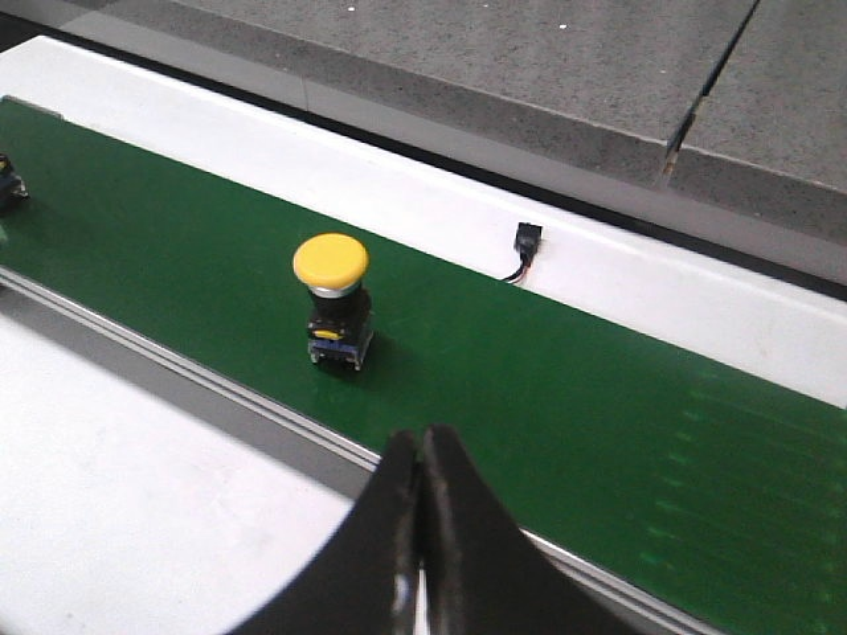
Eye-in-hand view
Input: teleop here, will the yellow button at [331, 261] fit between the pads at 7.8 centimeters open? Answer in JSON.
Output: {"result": true}
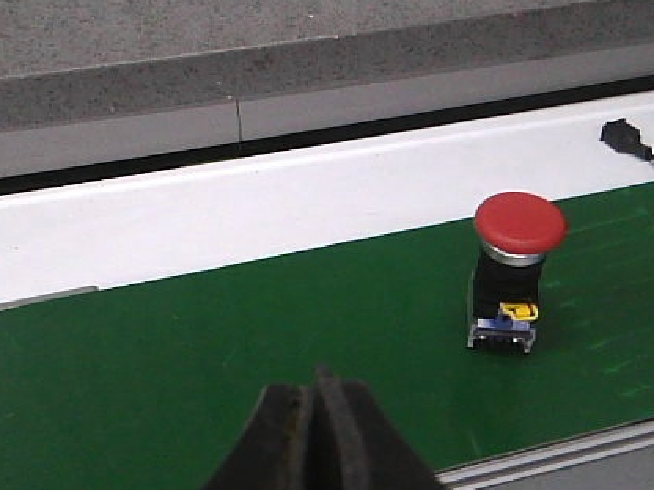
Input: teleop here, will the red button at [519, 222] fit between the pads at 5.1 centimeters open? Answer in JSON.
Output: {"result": true}
